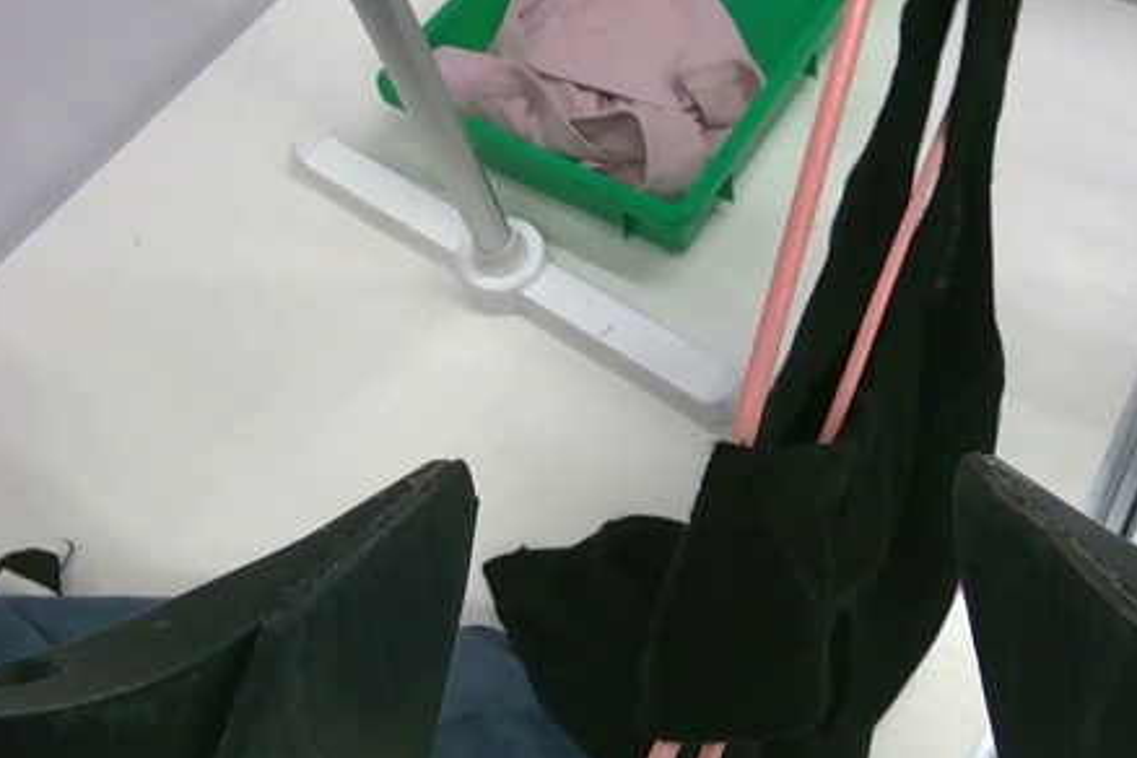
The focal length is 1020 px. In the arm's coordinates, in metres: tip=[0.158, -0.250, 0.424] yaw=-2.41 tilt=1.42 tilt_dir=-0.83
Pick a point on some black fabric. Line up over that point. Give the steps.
Black fabric: at (676, 647)
Where the gripper would land: (739, 659)
Gap right in the image ≈ -0.014 m
Gap up in the image ≈ 0.002 m
Image right, in the arm's axes = (cos(yaw), sin(yaw)) = (cos(-2.41), sin(-2.41)) = (-0.744, -0.668)
Image up, in the arm's axes = (-sin(yaw), cos(yaw)) = (0.668, -0.744)
Move = gap right × image right + gap up × image up = -0.014 × (-0.744, -0.668) + 0.002 × (0.668, -0.744) = (0.012, 0.008) m
Target = tip + move = (0.158, -0.250) + (0.012, 0.008) = (0.170, -0.242) m
Length of the move = √(0.012² + 0.008²) = 0.014 m
Lined up before moving (within 0.02 m)? 0.014 < 0.02, so yes
